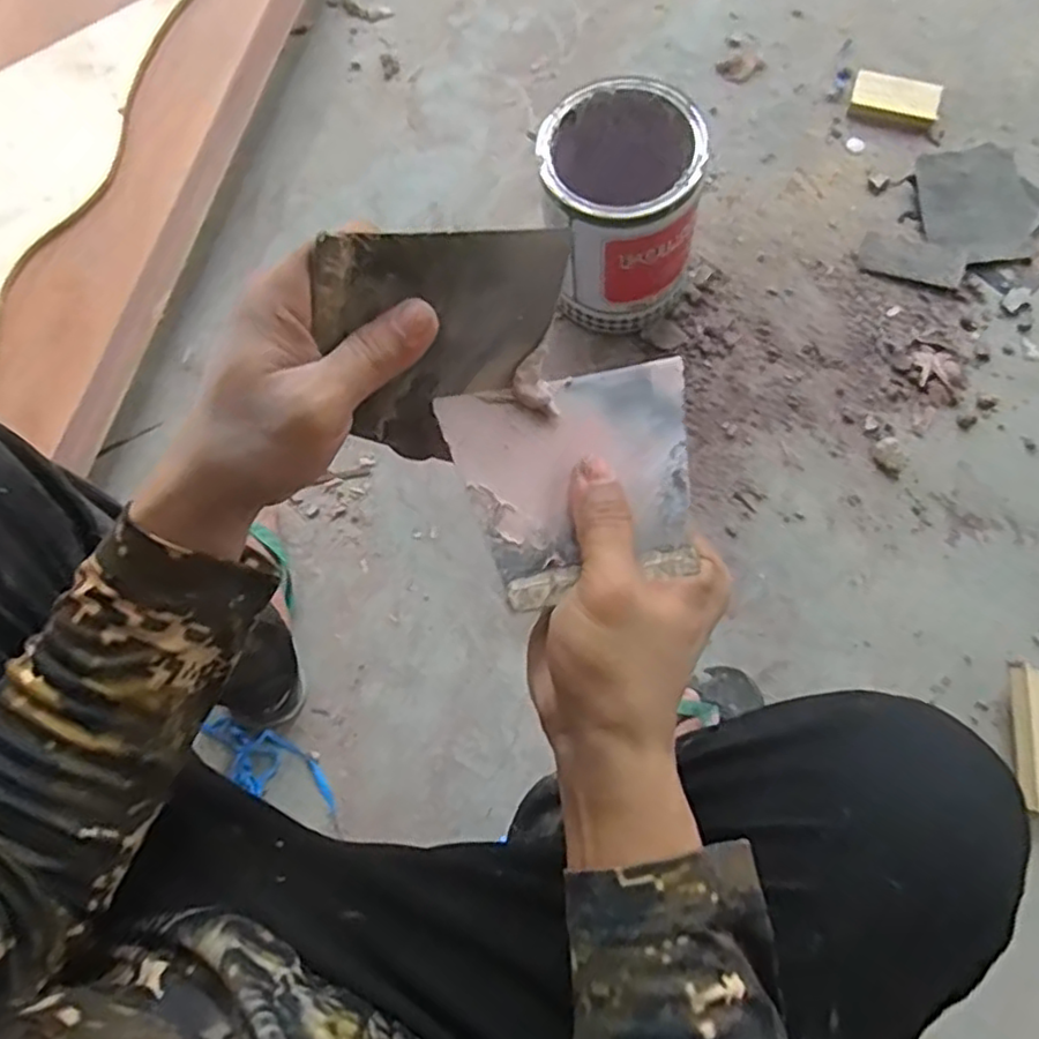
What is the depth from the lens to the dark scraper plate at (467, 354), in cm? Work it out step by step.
Edges: (308, 275), (565, 275)
Physical size across the view ≈ 10.9 cm
Size in the image = 565 - 308 = 257 px
Focal length ≈ 740 px
Depth = focal length × physical size / size in the image = 740 × 10.9 / 257 = 31.4 cm
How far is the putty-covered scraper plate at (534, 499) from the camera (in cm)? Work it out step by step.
Edges: (434, 414), (684, 368)
Physical size across the view ≈ 11.1 cm
Size in the image = √((684 - 434)² + (414 - 368)²) = 254 px
Depth = focal length × physical size / size in the image = 740 × 11.1 / 254 = 32.3 cm
